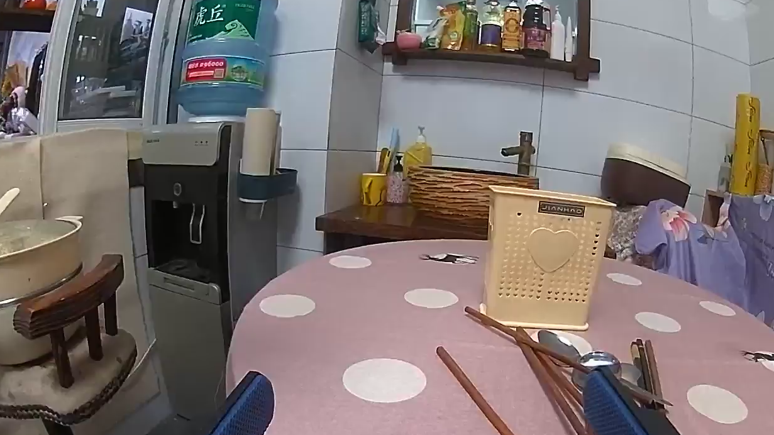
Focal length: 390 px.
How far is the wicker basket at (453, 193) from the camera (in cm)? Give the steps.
True size ≈ 13.3 cm
Opposite edges: (469, 221), (474, 170)
Size in pixels = sqrt((474 - 469)^2 + (221 - 170)^2) = 51 px
Distance = focal length * true size / size in pixels = 390 * 13.3 / 51 = 101.7 cm
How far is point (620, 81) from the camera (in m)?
1.16
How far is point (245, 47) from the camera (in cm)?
82.0
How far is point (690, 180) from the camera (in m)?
1.20
